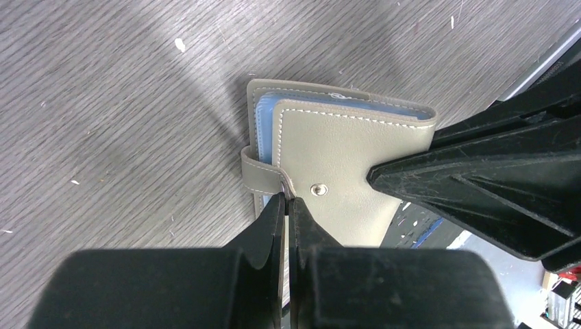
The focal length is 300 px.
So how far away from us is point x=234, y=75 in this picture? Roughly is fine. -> Depth: 15cm.
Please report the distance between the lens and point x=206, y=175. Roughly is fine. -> The depth is 17cm.
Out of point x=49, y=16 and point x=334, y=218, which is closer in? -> The nearer one is point x=49, y=16.
